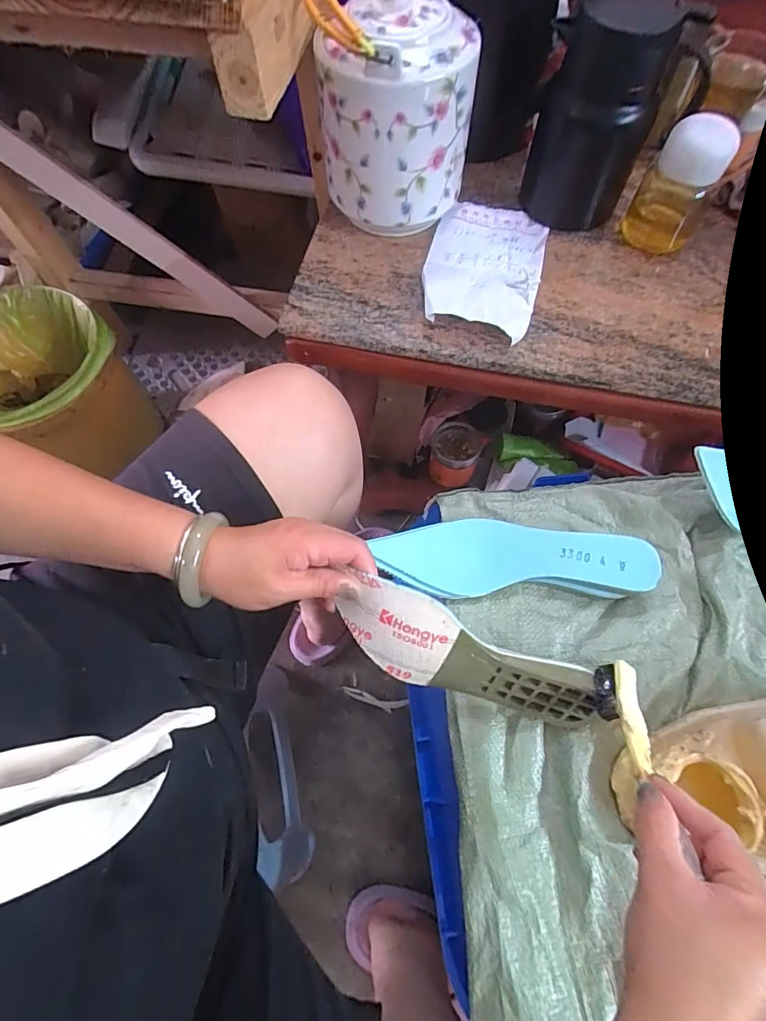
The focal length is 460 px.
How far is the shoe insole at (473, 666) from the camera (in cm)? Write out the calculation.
Endpoints: (335, 599), (589, 717)
True size ≈ 21.8 cm
Apparent size = √((589 - 335)² + (717 - 599)²) = 280 px
Depth = focal length × true size / apparent size = 460 × 21.8 / 280 = 35.8 cm
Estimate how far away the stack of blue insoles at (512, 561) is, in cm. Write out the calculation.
Endpoints: (375, 560), (660, 560)
True size ≈ 26.6 cm
Apparent size = 660 - 375 = 285 px
Depth = focal length × true size / apparent size = 460 × 26.6 / 285 = 42.9 cm
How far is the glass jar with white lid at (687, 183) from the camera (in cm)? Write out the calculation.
Endpoints: (718, 114), (641, 251)
True size ≈ 16.4 cm
Apparent size = √((718 - 641)² + (251 - 114)²) = 157 px
Depth = focal length × true size / apparent size = 460 × 16.4 / 157 = 48.1 cm
